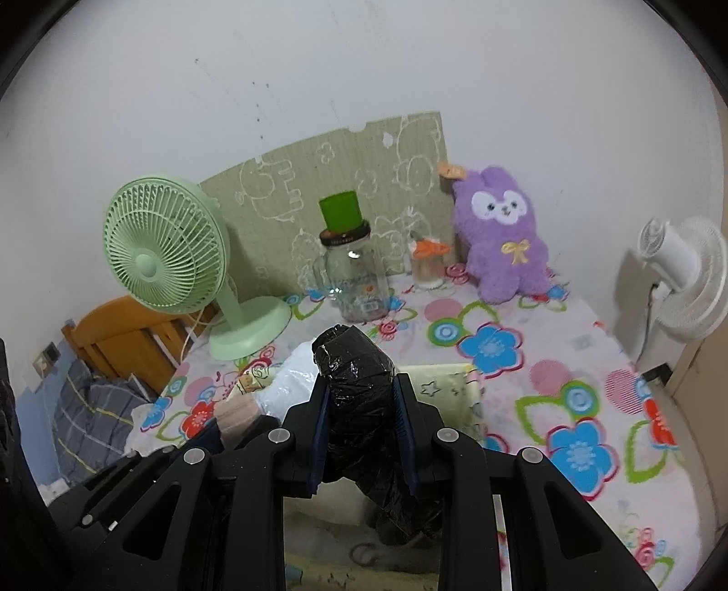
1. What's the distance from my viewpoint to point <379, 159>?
42.0 cm
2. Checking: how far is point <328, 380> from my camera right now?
11.1 cm
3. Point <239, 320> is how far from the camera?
46.8 cm
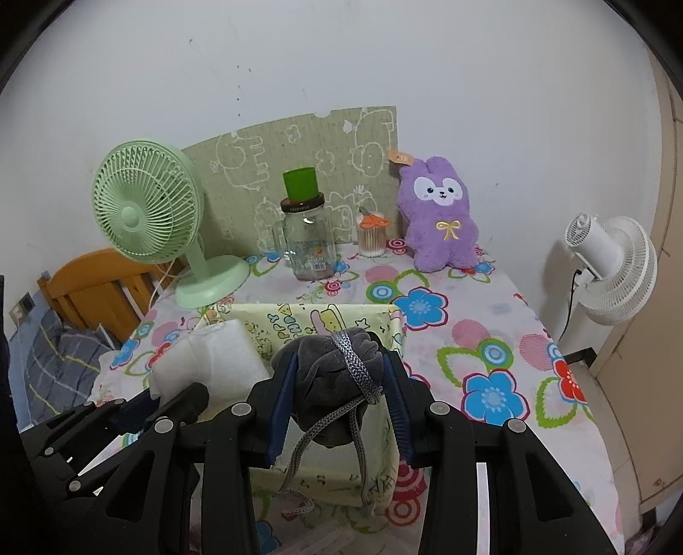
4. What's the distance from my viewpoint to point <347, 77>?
37.0 cm
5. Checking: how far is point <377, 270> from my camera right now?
46.2 cm
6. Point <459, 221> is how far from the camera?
40.3 cm
